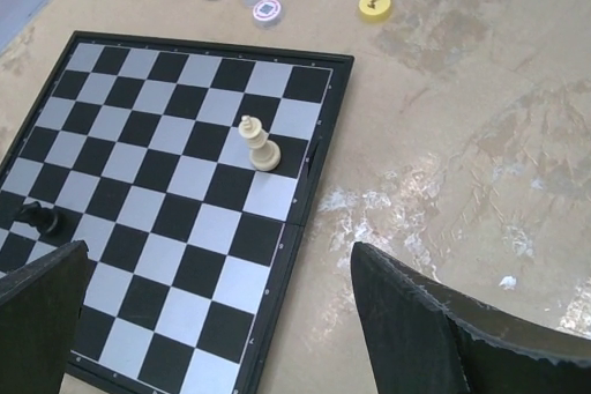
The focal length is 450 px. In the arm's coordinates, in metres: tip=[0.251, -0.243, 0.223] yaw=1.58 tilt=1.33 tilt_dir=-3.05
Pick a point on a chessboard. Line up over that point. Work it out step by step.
Chessboard: at (126, 162)
Spot straight below the gripper: (316, 335)
Error right in the picture ~ -0.156 m
Error up in the picture ~ 0.152 m
Picture right, in the arm's axes = (cos(yaw), sin(yaw)) = (cos(1.58), sin(1.58)) = (-0.009, 1.000)
Picture up, in the arm's axes = (-sin(yaw), cos(yaw)) = (-1.000, -0.009)
Move = error right * picture right + error up * picture up = -0.156 * (-0.009, 1.000) + 0.152 * (-1.000, -0.009) = (-0.151, -0.157) m
Target = tip + move = (0.251, -0.243) + (-0.151, -0.157) = (0.100, -0.400) m
Distance to move = sqrt((-0.151)**2 + (-0.157)**2) = 0.218 m
Lined up before the move (within 0.02 m)? 0.218 >= 0.02, so no
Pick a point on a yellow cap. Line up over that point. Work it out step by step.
Yellow cap: at (375, 5)
Spot straight below the gripper: (316, 335)
Error right in the picture ~ 0.083 m
Error up in the picture ~ 0.285 m
Picture right, in the arm's axes = (cos(yaw), sin(yaw)) = (cos(1.58), sin(1.58)) = (-0.009, 1.000)
Picture up, in the arm's axes = (-sin(yaw), cos(yaw)) = (-1.000, -0.009)
Move = error right * picture right + error up * picture up = 0.083 * (-0.009, 1.000) + 0.285 * (-1.000, -0.009) = (-0.286, 0.080) m
Target = tip + move = (0.251, -0.243) + (-0.286, 0.080) = (-0.035, -0.163) m
Distance to move = sqrt((-0.286)**2 + 0.080**2) = 0.297 m
Lined up before the move (within 0.02 m)? 0.297 >= 0.02, so no
